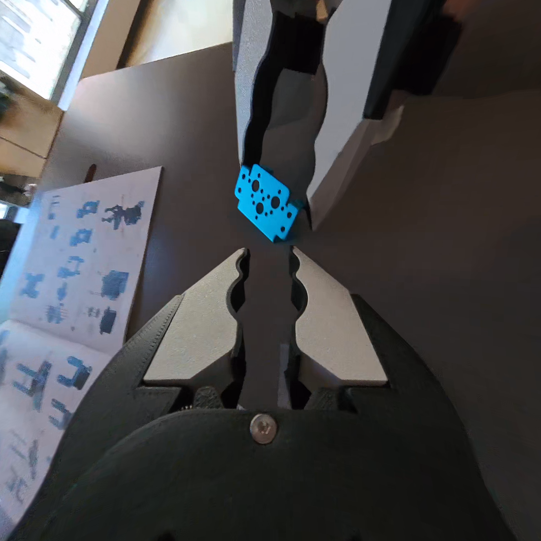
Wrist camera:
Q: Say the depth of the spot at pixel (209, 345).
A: around 74 mm
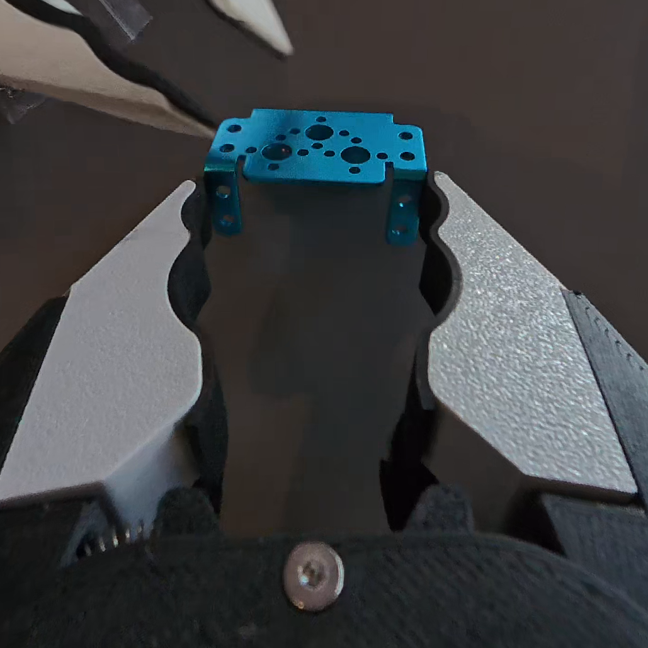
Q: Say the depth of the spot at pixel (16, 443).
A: around 71 mm
